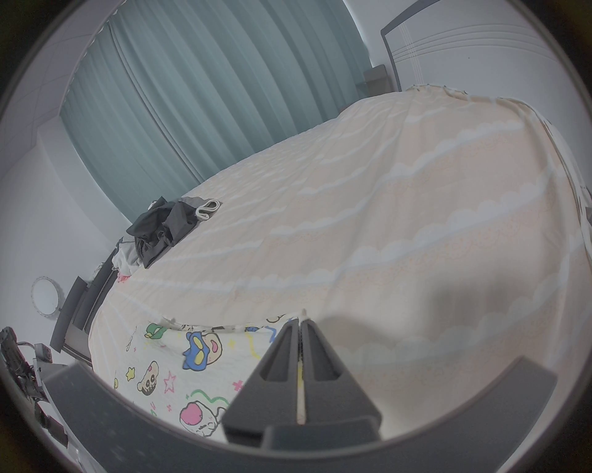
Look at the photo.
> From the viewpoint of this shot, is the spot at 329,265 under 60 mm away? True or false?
false
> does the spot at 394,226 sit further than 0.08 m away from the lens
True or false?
true
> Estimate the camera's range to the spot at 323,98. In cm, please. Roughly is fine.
99 cm
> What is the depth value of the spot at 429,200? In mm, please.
111 mm
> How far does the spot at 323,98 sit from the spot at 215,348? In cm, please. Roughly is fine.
148 cm
